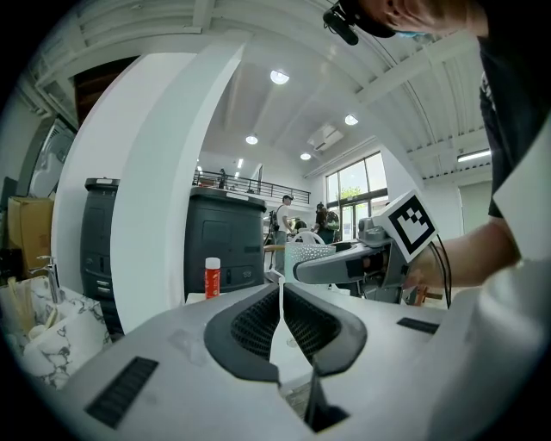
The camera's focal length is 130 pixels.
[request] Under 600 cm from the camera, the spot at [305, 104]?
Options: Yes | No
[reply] Yes
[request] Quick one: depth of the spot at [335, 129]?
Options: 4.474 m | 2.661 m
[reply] 4.474 m
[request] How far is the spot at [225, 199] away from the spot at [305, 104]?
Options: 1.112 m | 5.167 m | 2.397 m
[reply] 5.167 m
